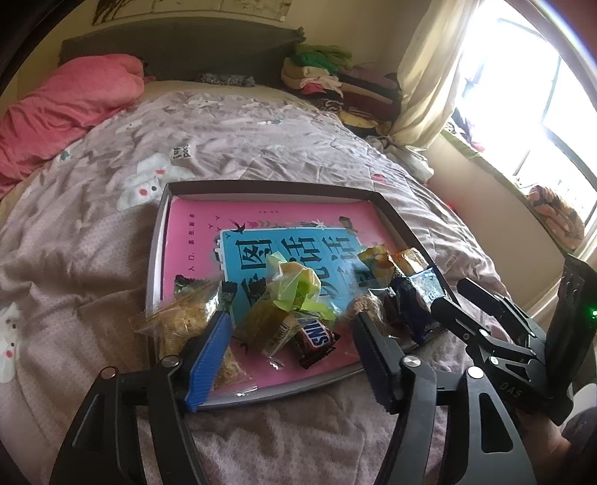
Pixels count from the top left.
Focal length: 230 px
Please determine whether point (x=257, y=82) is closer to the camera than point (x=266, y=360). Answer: no
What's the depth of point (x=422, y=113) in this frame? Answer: Approximately 127.0 cm.
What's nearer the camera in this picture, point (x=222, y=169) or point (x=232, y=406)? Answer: Going with point (x=232, y=406).
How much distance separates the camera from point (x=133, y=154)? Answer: About 29.3 cm from the camera.
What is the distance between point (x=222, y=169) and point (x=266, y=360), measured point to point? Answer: The distance is about 28.9 cm.
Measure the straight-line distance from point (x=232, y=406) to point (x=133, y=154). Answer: It's about 39.5 cm.
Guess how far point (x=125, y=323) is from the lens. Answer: I'd estimate 13.9 cm.
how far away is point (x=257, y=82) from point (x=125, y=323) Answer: Close to 194.7 cm.
